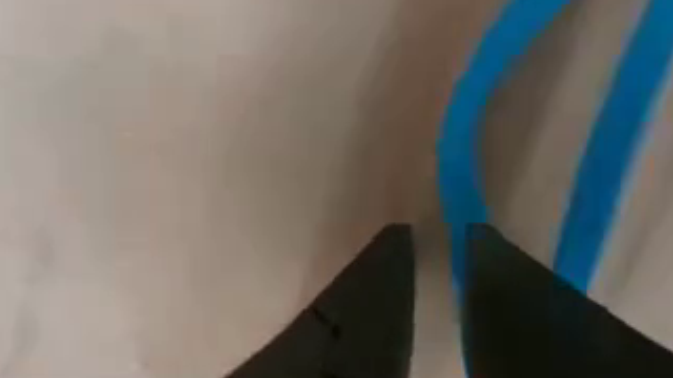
**Can you tell how far the spot at (114, 61) is from the camera?**
100 millimeters

**Checking: how far is the spot at (467, 66) from my camera right now?**
94 millimeters

**How far away from the viewer does the spot at (13, 24) sit?**
100 millimeters

**Find the depth of the spot at (36, 248).**
112 millimeters

**Estimate depth: the spot at (512, 206).**
101 millimeters

**The spot at (57, 9) — depth?**
98 millimeters

